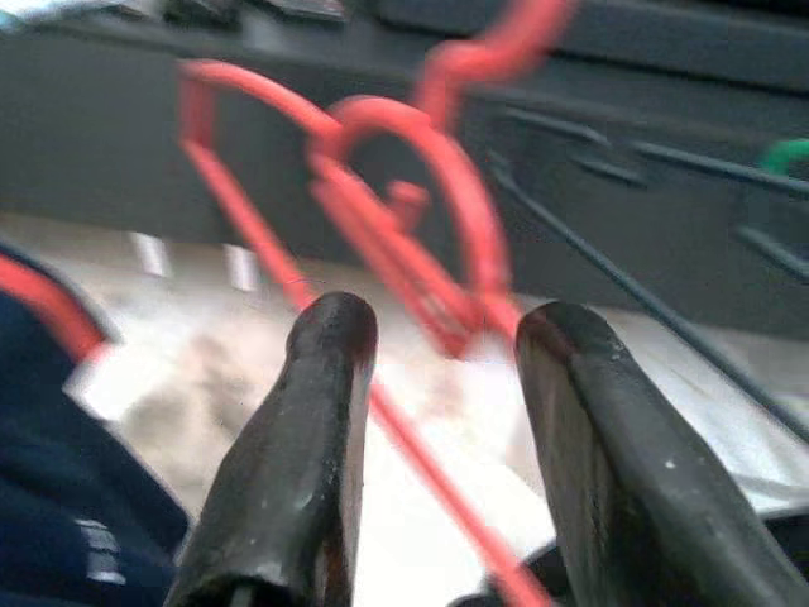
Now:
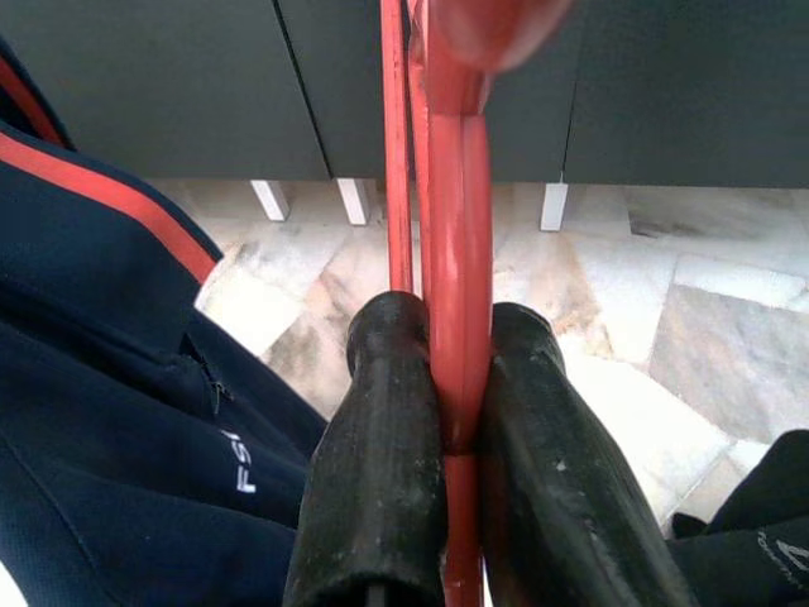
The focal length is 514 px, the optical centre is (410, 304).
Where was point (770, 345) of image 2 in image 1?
hidden
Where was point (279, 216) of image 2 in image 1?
[160, 273]
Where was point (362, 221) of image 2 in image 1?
[249, 288]
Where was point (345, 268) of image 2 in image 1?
[227, 333]
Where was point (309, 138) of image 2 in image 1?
[207, 203]
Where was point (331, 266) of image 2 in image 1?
[211, 329]
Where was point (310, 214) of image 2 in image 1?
[195, 273]
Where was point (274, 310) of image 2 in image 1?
[141, 370]
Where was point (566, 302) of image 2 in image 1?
[439, 388]
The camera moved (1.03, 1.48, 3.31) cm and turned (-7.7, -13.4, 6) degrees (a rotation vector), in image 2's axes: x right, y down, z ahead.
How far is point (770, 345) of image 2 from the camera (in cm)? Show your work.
Same point in image 1: hidden, so can't triangulate
Depth by eye ~ 85.9 cm
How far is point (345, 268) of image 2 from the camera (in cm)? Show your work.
Same point in image 1: (227, 333)
Lens distortion: small
With the camera's turn undone = (227, 333) rotated by (7.7, 13.4, -6) degrees = (354, 276)
Parallax in x = 354 - 345 = 9 px, too small to triangulate
Depth by eye ~ 107.1 cm
